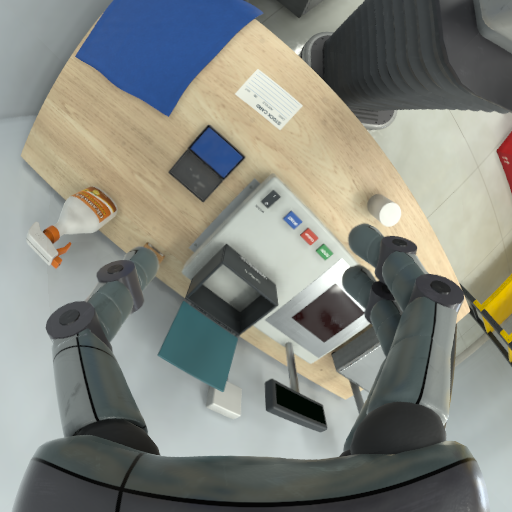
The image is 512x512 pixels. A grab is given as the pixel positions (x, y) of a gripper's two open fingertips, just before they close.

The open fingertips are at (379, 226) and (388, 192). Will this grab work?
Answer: Yes

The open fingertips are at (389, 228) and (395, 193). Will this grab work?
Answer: Yes

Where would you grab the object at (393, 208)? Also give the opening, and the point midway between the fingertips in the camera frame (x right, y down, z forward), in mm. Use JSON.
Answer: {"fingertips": [[375, 223], [393, 197]], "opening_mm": 78, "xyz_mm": [302, -107, 568]}

